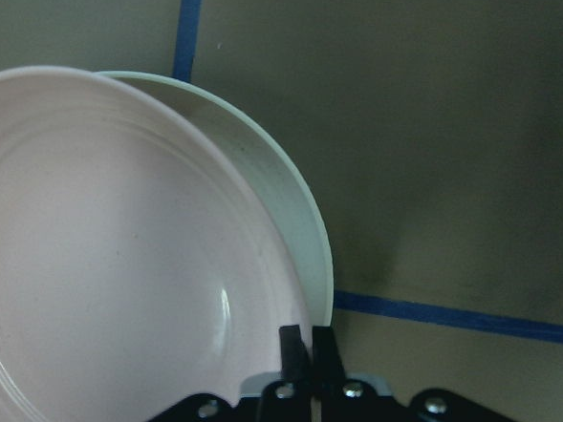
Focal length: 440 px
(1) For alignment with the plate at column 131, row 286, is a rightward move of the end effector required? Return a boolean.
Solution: False
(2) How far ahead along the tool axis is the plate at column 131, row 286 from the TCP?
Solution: 3.1 cm
